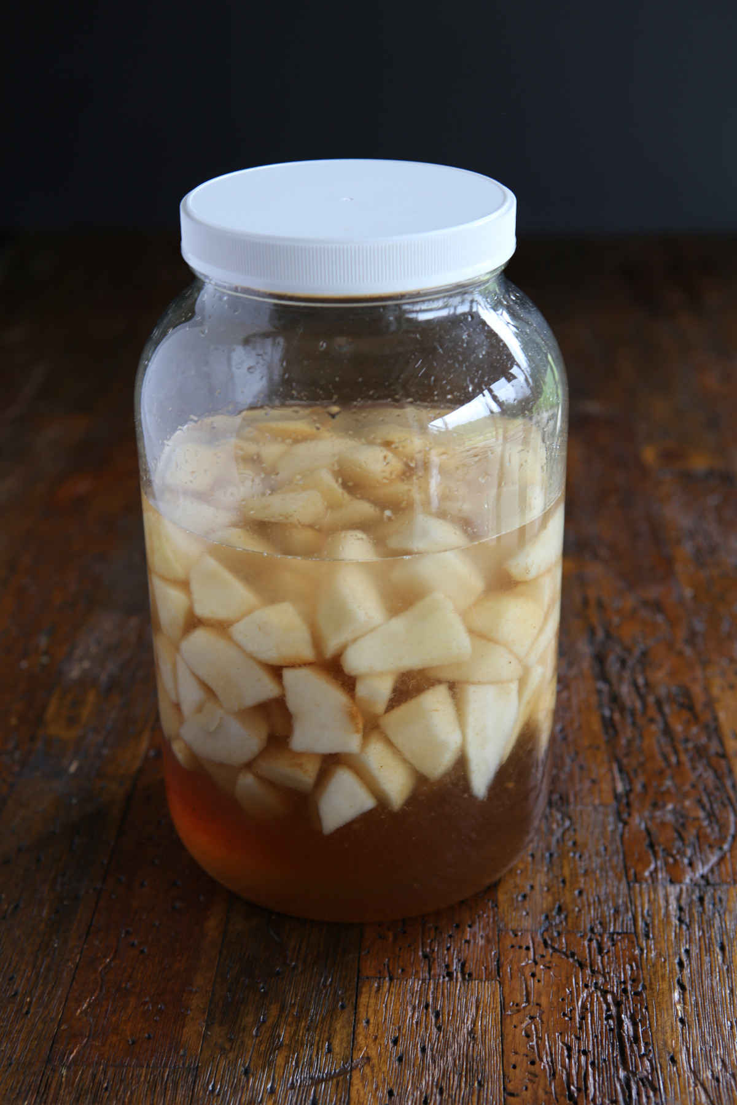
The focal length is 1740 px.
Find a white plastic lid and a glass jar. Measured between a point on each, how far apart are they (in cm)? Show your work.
White plastic lid: pixel (349, 226), depth ≈ 58.7 cm
Glass jar: pixel (352, 537), depth ≈ 61.0 cm
Difference in the image plane ≈ 10.5 cm
Depth difference = 61.0 − 58.7 = 2.3 cm
Total distance = √(difference in the image plane² + depth difference²) = √(10.5² + 2.3²) = 10.7 cm
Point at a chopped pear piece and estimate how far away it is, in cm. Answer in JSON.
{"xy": [411, 640], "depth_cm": 61.7}
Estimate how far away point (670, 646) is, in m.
0.858
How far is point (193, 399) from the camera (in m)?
0.627
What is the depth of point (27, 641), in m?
0.865
